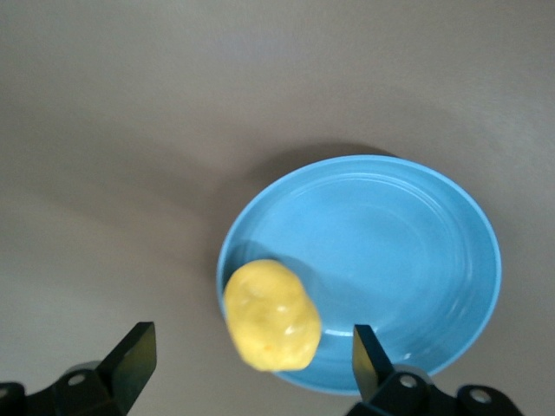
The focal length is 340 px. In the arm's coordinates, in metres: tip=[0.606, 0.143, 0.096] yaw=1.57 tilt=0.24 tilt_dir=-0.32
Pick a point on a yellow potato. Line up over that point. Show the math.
Yellow potato: pixel (271, 314)
Where the gripper would land: (269, 268)
Gap right in the image ≈ 0.003 m
Gap up in the image ≈ -0.025 m
Image right, in the arm's axes = (cos(yaw), sin(yaw)) = (cos(1.57), sin(1.57)) = (0.001, 1.000)
Image up, in the arm's axes = (-sin(yaw), cos(yaw)) = (-1.000, 0.001)
Move = gap right × image right + gap up × image up = 0.003 × (0.001, 1.000) + (-0.025) × (-1.000, 0.001) = (0.025, 0.003) m
New position = tip + move = (0.606, 0.143) + (0.025, 0.003) = (0.631, 0.146) m
Distance to move = √(0.025² + 0.003²) = 0.025 m
Lined up already (within 0.02 m)? 0.025 ≥ 0.02, so no
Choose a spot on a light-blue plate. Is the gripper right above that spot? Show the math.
Light-blue plate: pixel (390, 251)
Where the gripper would land: (269, 268)
Gap right in the image ≈ 0.087 m
Gap up in the image ≈ -0.002 m
Image right, in the arm's axes = (cos(yaw), sin(yaw)) = (cos(1.57), sin(1.57)) = (0.001, 1.000)
Image up, in the arm's axes = (-sin(yaw), cos(yaw)) = (-1.000, 0.001)
Move = gap right × image right + gap up × image up = 0.087 × (0.001, 1.000) + (-0.002) × (-1.000, 0.001) = (0.002, 0.087) m
New position = tip + move = (0.606, 0.143) + (0.002, 0.087) = (0.608, 0.230) m
Distance to move = √(0.002² + 0.087²) = 0.087 m
Lined up (within 0.02 m)? 0.087 ≥ 0.02, so no
